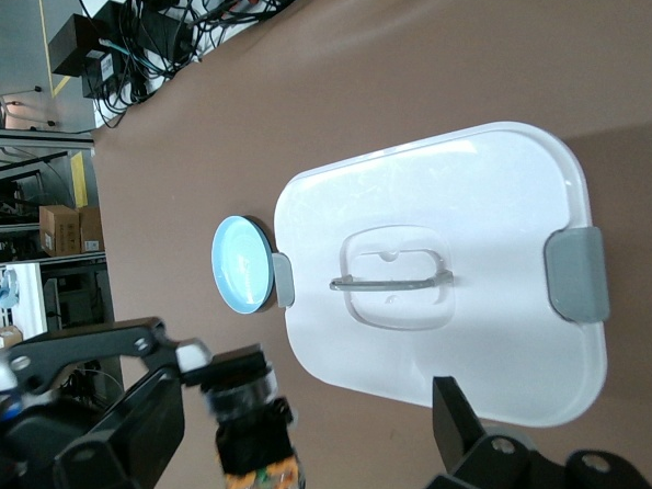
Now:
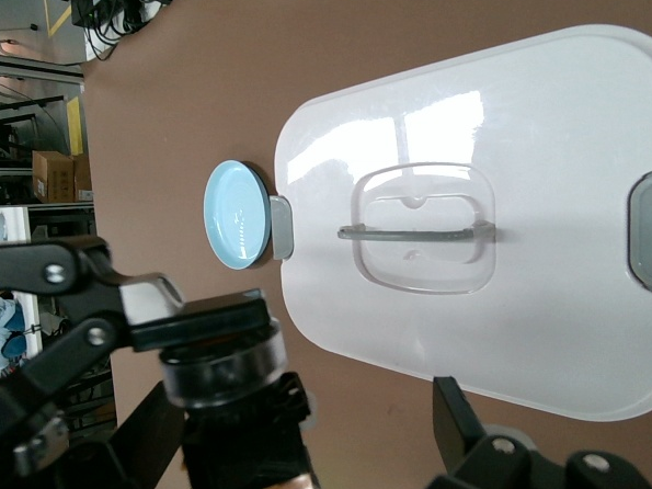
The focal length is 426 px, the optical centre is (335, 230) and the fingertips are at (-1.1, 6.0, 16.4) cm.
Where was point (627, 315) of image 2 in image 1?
[553, 340]
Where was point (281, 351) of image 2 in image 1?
[273, 382]
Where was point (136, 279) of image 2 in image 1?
[183, 343]
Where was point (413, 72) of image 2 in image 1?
[380, 153]
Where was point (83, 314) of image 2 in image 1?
[156, 367]
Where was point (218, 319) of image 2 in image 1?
[235, 365]
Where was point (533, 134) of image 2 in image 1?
[472, 203]
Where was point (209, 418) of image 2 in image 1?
[232, 426]
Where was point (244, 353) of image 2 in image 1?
[251, 385]
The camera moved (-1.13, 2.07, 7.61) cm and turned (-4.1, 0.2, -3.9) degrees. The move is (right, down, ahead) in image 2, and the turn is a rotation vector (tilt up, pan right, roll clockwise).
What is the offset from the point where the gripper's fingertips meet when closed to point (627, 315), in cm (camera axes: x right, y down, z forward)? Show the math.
Same point in image 1: (553, 340)
Lens distortion: small
Without the rotation = (553, 340) rotated by (4.1, -0.2, 3.9) degrees = (541, 322)
Disparity in x = 541 - 627 = -86 px
Pixels from centre = 541 - 335 = 206 px
Depth = (focal length * move right - pixels from centre * move ahead) / disparity = (426 * (-1.13) - 206 * 7.61) / (-86) = (-481.38 - 1567.66) / (-86) = -2049.04 / (-86) = 23.8 cm
Right of the camera ~ 16.5 cm
Down from the camera ~ 4.8 cm
From the fingertips = (right, down, depth) - fingertips = (16.5, 4.8, 23.8) - (-1.1, 6.0, 16.4) = (17.6, -1.2, 7.4) cm
Between the fingers? no
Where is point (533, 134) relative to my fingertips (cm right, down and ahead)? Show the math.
Same point in image 1: (472, 203)
Lens distortion: small
Without the rotation = (472, 203) rotated by (4.1, -0.2, 3.9) degrees = (474, 182)
Disparity in x = 474 - 533 = -59 px
Pixels from centre = 474 - 335 = 139 px
Depth = (focal length * move right - pixels from centre * move ahead) / disparity = (426 * (-1.13) - 139 * 7.61) / (-59) = (-481.38 - 1057.79) / (-59) = -1539.17 / (-59) = 26.1 cm
Right of the camera = (x - centre x) * depth / focal length = (533 - 335) * 26.1 / 426 = 12.1 cm
Down from the camera = (y - centre y) * depth / focal length = (134 - 230) * 26.1 / 426 = -5.9 cm
From the fingertips = (right, down, depth) - fingertips = (12.1, -5.9, 26.1) - (-1.1, 6.0, 16.4) = (13.2, -11.9, 9.7) cm
Between the fingers? no
